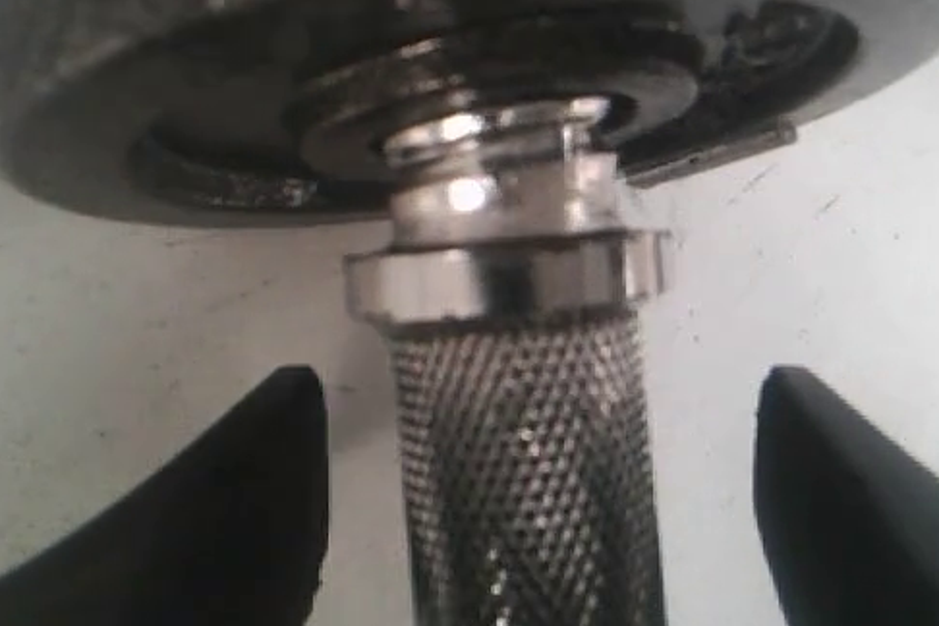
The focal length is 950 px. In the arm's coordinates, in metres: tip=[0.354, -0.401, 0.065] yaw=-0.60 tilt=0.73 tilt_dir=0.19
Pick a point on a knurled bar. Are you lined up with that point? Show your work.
Knurled bar: at (524, 493)
Going straight down, the gripper lands at: (450, 416)
Gap right in the image ≈ -0.022 m, ignoring height (the point only appears right of the landing spot because of the viewpoint)
Gap up in the image ≈ -0.001 m
Image right, in the arm's axes = (cos(yaw), sin(yaw)) = (cos(-0.60), sin(-0.60)) = (0.825, -0.565)
Image up, in the arm's axes = (-sin(yaw), cos(yaw)) = (0.565, 0.825)
Move = gap right * image right + gap up * image up = -0.022 * (0.825, -0.565) + (-0.001) * (0.565, 0.825) = (-0.019, 0.012) m
Target = tip + move = (0.354, -0.401) + (-0.019, 0.012) = (0.335, -0.389) m
Distance to move = sqrt((-0.019)^2 + 0.012^2) = 0.022 m
Lined up (within 0.02 m)? 0.022 >= 0.02, so no
